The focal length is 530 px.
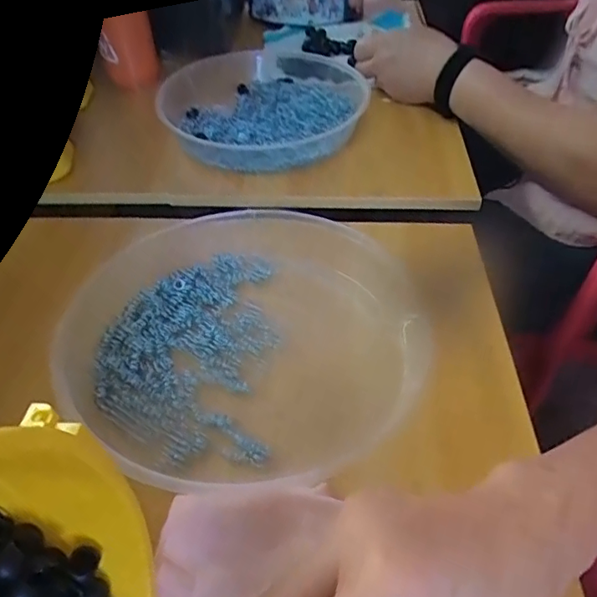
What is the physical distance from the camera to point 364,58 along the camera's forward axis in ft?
2.027

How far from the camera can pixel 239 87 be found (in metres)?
0.637

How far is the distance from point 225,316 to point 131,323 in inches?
2.60

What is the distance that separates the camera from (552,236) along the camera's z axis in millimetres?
565

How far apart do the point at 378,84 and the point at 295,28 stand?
221 mm

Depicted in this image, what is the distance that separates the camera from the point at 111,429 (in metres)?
0.312

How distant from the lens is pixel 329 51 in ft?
2.376

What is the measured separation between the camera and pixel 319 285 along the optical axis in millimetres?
406

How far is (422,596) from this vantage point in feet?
0.582

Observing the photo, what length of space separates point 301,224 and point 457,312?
0.138 meters

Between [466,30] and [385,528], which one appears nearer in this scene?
[385,528]

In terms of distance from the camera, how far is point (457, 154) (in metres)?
0.506

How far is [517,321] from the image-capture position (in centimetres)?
64.2

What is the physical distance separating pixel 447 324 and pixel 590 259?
272mm

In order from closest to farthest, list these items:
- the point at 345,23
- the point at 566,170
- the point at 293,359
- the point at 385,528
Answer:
the point at 385,528 → the point at 293,359 → the point at 566,170 → the point at 345,23

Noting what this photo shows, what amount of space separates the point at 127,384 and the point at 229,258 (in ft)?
0.439

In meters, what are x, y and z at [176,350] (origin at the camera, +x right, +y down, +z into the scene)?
(-0.082, 0.035, 0.356)

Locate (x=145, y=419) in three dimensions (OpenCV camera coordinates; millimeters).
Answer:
(-93, 73, 318)

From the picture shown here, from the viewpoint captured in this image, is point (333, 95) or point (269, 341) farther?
point (333, 95)

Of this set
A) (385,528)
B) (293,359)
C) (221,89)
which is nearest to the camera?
(385,528)

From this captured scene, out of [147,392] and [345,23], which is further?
[345,23]

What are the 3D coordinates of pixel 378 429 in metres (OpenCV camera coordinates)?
(0.050, 0.081, 0.327)

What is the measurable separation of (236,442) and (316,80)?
0.477 metres
